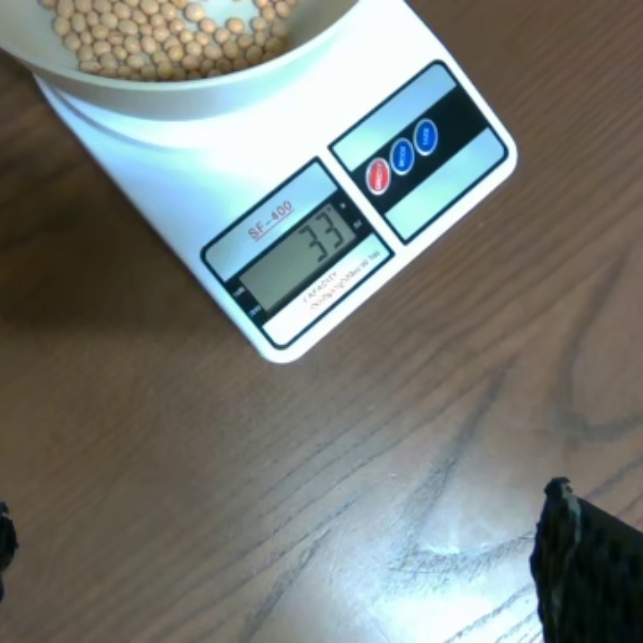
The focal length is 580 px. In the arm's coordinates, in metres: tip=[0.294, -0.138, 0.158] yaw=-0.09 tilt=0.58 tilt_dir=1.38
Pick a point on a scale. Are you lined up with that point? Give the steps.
Scale: at (299, 193)
Spot straight below the gripper: (251, 442)
Offset right in the image ~ 0.018 m
Offset up in the image ~ 0.108 m
Image right, in the arm's axes = (cos(yaw), sin(yaw)) = (cos(-0.09), sin(-0.09)) = (0.996, -0.090)
Image up, in the arm's axes = (-sin(yaw), cos(yaw)) = (0.090, 0.996)
Move = offset right * image right + offset up * image up = 0.018 * (0.996, -0.090) + 0.108 * (0.090, 0.996) = (0.028, 0.106) m
Target = tip + move = (0.294, -0.138) + (0.028, 0.106) = (0.322, -0.032) m
Distance to move = sqrt(0.028**2 + 0.106**2) = 0.110 m
Lined up (within 0.02 m)? 0.110 >= 0.02, so no
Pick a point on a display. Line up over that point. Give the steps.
Display: at (311, 247)
Spot straight below the gripper: (251, 442)
Offset right in the image ~ 0.025 m
Offset up in the image ~ 0.085 m
Image right, in the arm's axes = (cos(yaw), sin(yaw)) = (cos(-0.09), sin(-0.09)) = (0.996, -0.090)
Image up, in the arm's axes = (-sin(yaw), cos(yaw)) = (0.090, 0.996)
Move = offset right * image right + offset up * image up = 0.025 * (0.996, -0.090) + 0.085 * (0.090, 0.996) = (0.033, 0.082) m
Target = tip + move = (0.294, -0.138) + (0.033, 0.082) = (0.327, -0.056) m
Distance to move = sqrt(0.033**2 + 0.082**2) = 0.088 m
Lined up before the move (within 0.02 m)? 0.088 >= 0.02, so no
